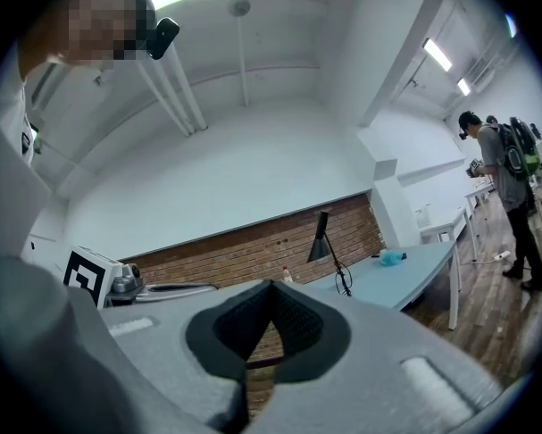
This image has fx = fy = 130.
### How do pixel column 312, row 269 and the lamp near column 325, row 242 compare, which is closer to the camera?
lamp near column 325, row 242

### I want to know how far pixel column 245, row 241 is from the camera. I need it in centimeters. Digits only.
125.3

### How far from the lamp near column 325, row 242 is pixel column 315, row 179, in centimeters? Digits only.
78.8

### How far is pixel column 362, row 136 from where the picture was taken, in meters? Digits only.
1.199

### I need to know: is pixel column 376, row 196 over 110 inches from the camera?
no

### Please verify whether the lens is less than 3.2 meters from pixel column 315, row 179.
yes

